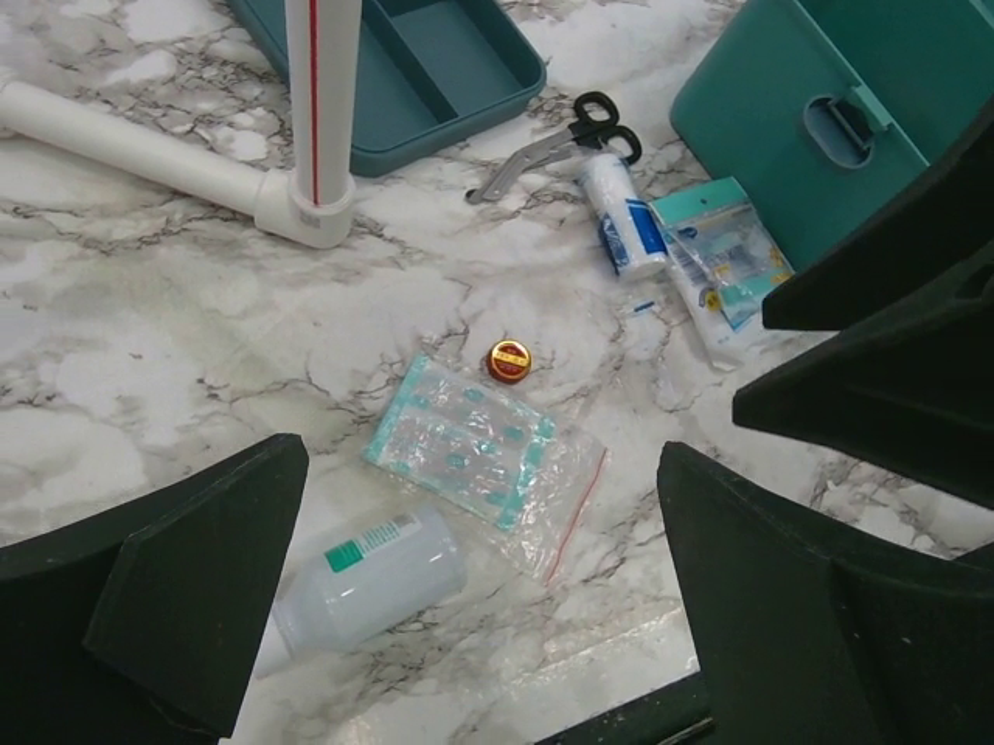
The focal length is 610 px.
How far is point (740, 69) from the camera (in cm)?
39.5
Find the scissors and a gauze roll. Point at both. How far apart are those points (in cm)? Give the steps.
Scissors: pixel (595, 128), depth ~ 43.2 cm
Gauze roll: pixel (626, 224), depth ~ 38.5 cm
Difference in the image plane ~ 8.2 cm
Depth difference = 43.2 - 38.5 = 4.7 cm
Straight-line distance = sqrt(difference in the image plane**2 + depth difference**2) = sqrt(8.2**2 + 4.7**2) = 9.5 cm
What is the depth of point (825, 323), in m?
0.223
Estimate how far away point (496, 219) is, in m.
0.390
